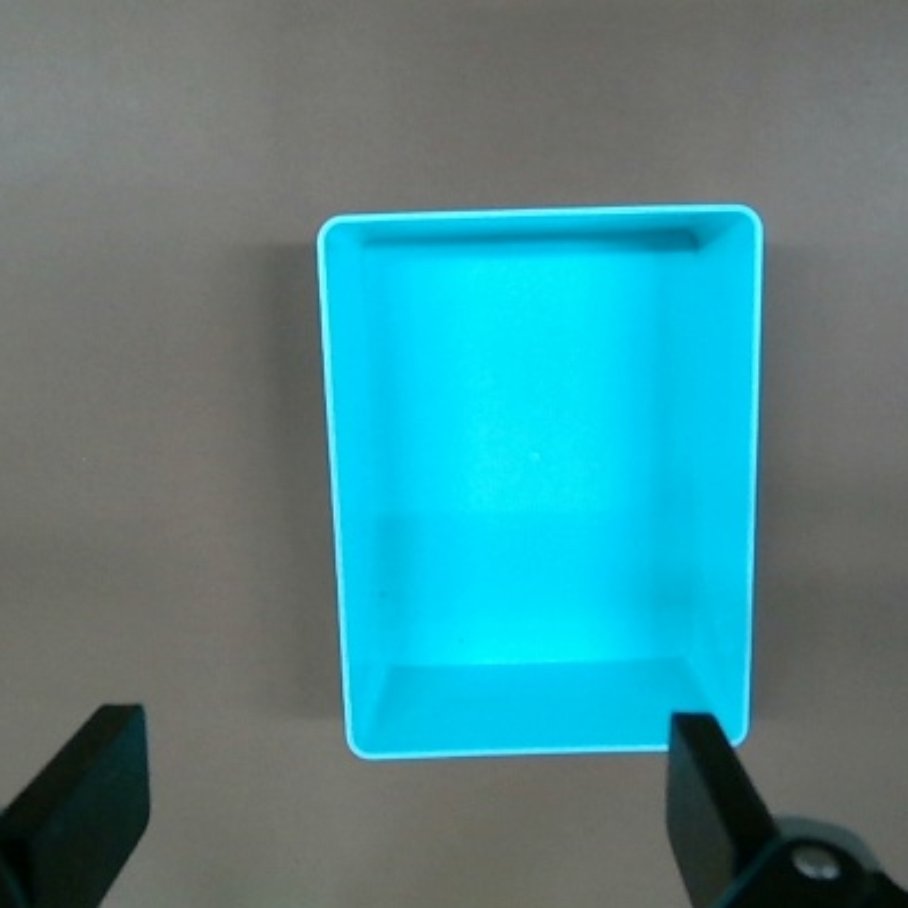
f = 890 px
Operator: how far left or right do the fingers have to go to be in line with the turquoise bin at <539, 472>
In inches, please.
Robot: It's 2.3 inches to the right.
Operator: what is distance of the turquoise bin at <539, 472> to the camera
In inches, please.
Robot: Somewhere near 23.8 inches.
